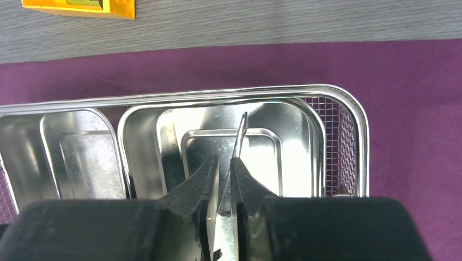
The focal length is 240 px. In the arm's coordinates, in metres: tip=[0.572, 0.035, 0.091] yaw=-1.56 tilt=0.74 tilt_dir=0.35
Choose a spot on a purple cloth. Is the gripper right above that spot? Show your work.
Purple cloth: at (401, 75)
Where the gripper would land: (244, 142)
Offset right in the image ~ 0.115 m
Offset up in the image ~ 0.055 m
Image right, in the arm's axes = (cos(yaw), sin(yaw)) = (cos(-1.56), sin(-1.56)) = (0.011, -1.000)
Image up, in the arm's axes = (-sin(yaw), cos(yaw)) = (1.000, 0.011)
Move = offset right * image right + offset up * image up = 0.115 * (0.011, -1.000) + 0.055 * (1.000, 0.011) = (0.056, -0.114) m
Target = tip + move = (0.572, 0.035) + (0.056, -0.114) = (0.628, -0.079) m
Distance to move = sqrt(0.056**2 + (-0.114)**2) = 0.127 m
Lined up (within 0.02 m)? 0.127 >= 0.02, so no
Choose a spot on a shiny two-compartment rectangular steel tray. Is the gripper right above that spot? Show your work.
Shiny two-compartment rectangular steel tray: at (70, 160)
Where the gripper would land: (244, 142)
Offset right in the image ~ -0.210 m
Offset up in the image ~ -0.037 m
Image right, in the arm's axes = (cos(yaw), sin(yaw)) = (cos(-1.56), sin(-1.56)) = (0.011, -1.000)
Image up, in the arm's axes = (-sin(yaw), cos(yaw)) = (1.000, 0.011)
Move = offset right * image right + offset up * image up = -0.210 * (0.011, -1.000) + (-0.037) * (1.000, 0.011) = (-0.039, 0.210) m
Target = tip + move = (0.572, 0.035) + (-0.039, 0.210) = (0.533, 0.245) m
Distance to move = sqrt((-0.039)**2 + 0.210**2) = 0.214 m
Lined up (within 0.02 m)? 0.214 >= 0.02, so no
